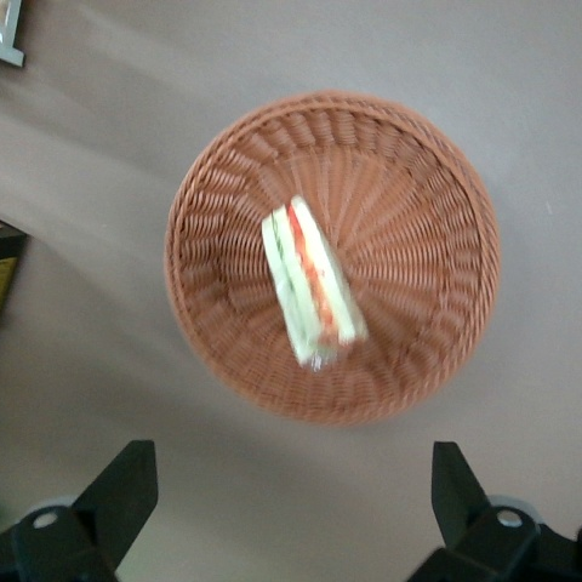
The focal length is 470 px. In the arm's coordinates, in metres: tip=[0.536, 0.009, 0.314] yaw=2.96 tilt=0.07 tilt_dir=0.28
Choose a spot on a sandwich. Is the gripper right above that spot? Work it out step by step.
Sandwich: pixel (312, 285)
Going straight down, the gripper lands at: (332, 315)
Offset right in the image ≈ -0.017 m
Offset up in the image ≈ 0.019 m
Image right, in the arm's axes = (cos(yaw), sin(yaw)) = (cos(2.96), sin(2.96)) = (-0.984, 0.181)
Image up, in the arm's axes = (-sin(yaw), cos(yaw)) = (-0.181, -0.984)
Move = offset right × image right + offset up × image up = -0.017 × (-0.984, 0.181) + 0.019 × (-0.181, -0.984) = (0.013, -0.022) m
Goal = tip + move = (0.536, 0.009) + (0.013, -0.022) = (0.549, -0.013) m
Length of the move = √(0.013² + (-0.022)²) = 0.026 m
Lined up (within 0.02 m)? 0.026 ≥ 0.02, so no
